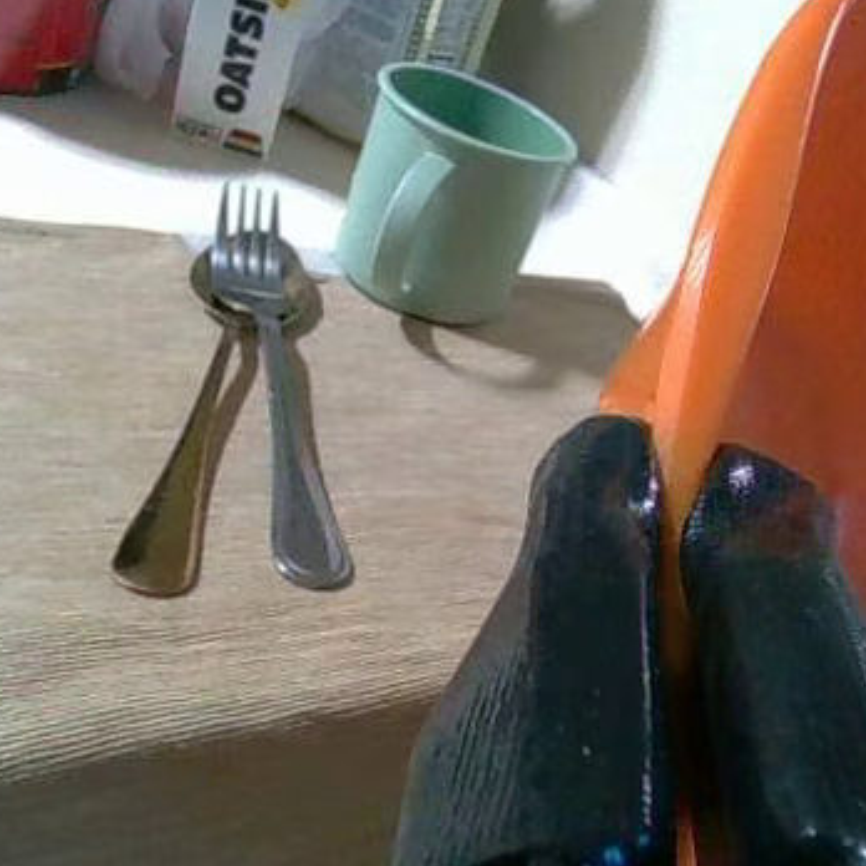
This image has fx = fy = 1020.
Estimate how far from the lens the oat drink carton is. Report lengths in inches.
Answer: Roughly 17.1 inches.
Estimate how far from the lens the pale green mug is. Report lengths in inches.
Answer: Roughly 15.0 inches.
Estimate how far from the lens the beige placemat is. Report lengths in inches.
Answer: Roughly 9.6 inches.
Estimate how far from the lens the spoon is. Report lengths in inches.
Answer: Roughly 11.8 inches.
